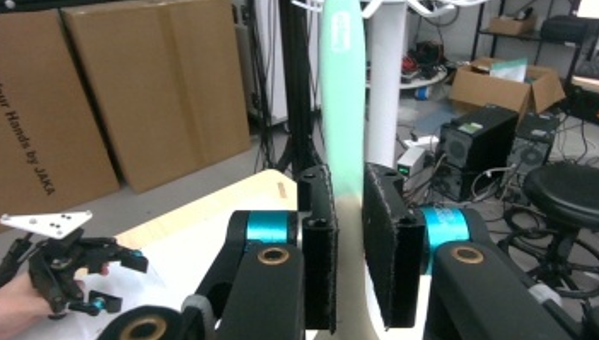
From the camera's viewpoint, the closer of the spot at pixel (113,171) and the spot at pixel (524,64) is the spot at pixel (113,171).
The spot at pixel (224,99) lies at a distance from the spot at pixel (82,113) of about 0.69m.
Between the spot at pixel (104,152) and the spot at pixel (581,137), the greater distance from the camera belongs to the spot at pixel (581,137).
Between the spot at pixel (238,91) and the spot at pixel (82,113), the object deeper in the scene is the spot at pixel (238,91).
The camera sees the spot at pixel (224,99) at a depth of 2.07m.
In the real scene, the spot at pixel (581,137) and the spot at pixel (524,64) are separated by 0.56m, point to point.
